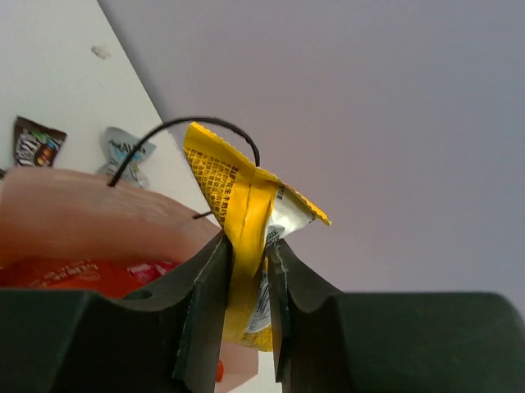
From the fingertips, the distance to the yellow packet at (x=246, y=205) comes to 1.2 in.
